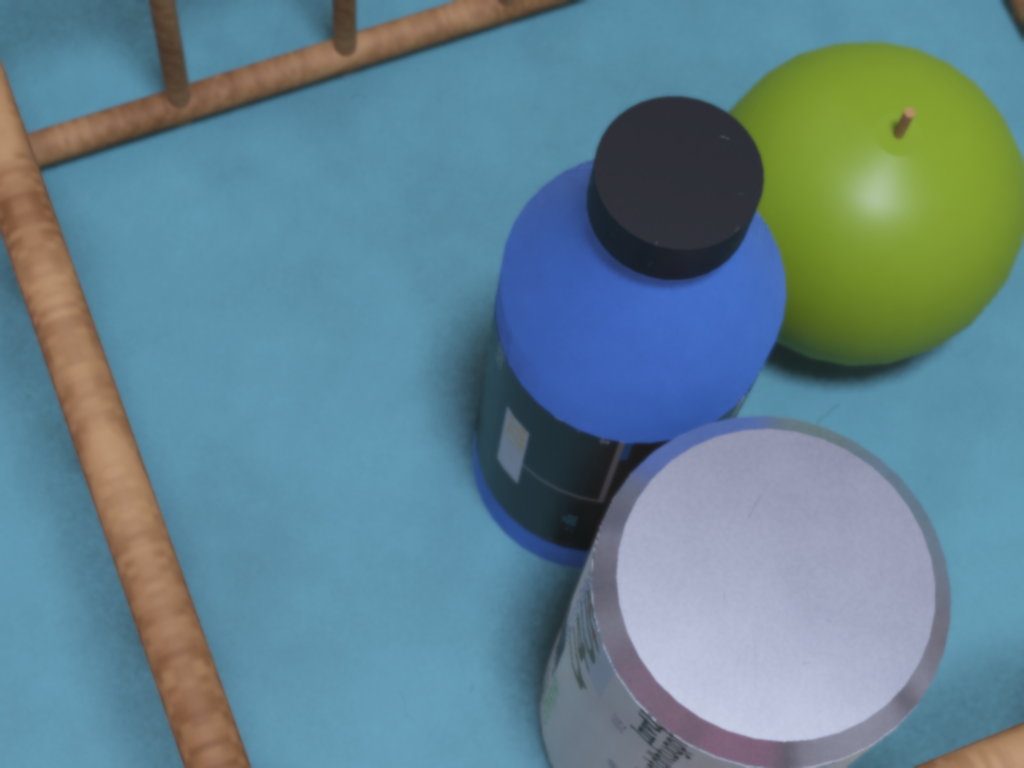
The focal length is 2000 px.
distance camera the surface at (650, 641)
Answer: In camera coordinates, the surface at (650, 641) has a depth of 0.355 m.
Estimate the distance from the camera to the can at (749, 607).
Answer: The can at (749, 607) appears at a camera distance of 0.358 m.
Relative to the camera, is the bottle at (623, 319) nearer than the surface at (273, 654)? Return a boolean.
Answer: true
